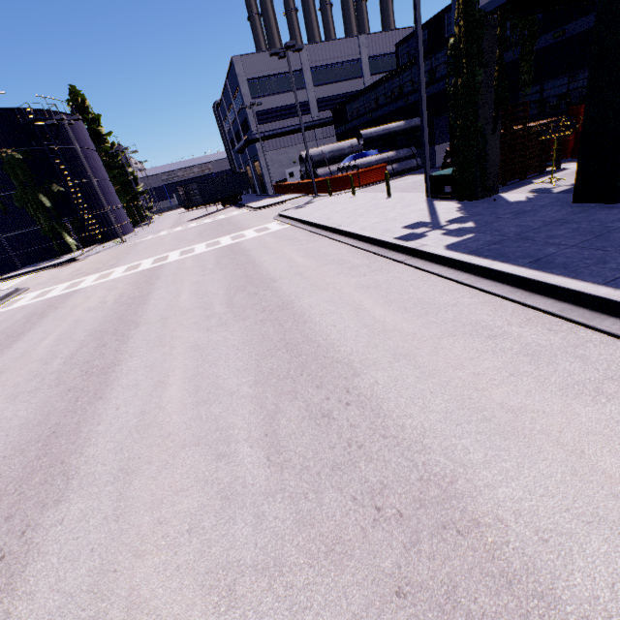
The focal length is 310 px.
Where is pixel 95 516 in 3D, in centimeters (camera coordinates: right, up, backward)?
(-220, -212, -318)

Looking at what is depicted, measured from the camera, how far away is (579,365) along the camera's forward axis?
3.51 meters

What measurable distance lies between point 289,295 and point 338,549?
18.2ft

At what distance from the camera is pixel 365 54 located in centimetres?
3912

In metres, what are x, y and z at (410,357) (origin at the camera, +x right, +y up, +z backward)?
(1.40, -0.67, -4.32)

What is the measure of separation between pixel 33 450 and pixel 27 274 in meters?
26.4

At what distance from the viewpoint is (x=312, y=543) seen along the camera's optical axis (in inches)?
98.3

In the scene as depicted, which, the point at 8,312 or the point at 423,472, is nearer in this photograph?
the point at 423,472

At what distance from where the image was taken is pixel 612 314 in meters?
4.05

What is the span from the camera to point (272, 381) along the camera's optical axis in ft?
15.0

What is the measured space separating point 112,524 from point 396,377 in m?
3.45

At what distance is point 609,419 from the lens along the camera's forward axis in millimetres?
2857

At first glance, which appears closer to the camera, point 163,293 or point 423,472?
point 423,472

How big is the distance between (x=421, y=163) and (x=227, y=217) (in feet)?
58.3

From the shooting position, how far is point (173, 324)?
7543 millimetres

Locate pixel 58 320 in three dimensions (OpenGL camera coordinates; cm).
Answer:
(-831, -34, -1024)

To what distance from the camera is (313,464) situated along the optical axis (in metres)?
3.15

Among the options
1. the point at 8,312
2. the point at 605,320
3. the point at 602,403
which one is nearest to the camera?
the point at 602,403

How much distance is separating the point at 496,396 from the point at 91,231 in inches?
1490

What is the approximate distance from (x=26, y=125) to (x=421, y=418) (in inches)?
1523

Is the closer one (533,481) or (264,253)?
(533,481)

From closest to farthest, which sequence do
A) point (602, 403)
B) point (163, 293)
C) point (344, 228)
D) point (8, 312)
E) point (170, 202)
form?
point (602, 403) → point (163, 293) → point (344, 228) → point (8, 312) → point (170, 202)

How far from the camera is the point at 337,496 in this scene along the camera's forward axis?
2797mm
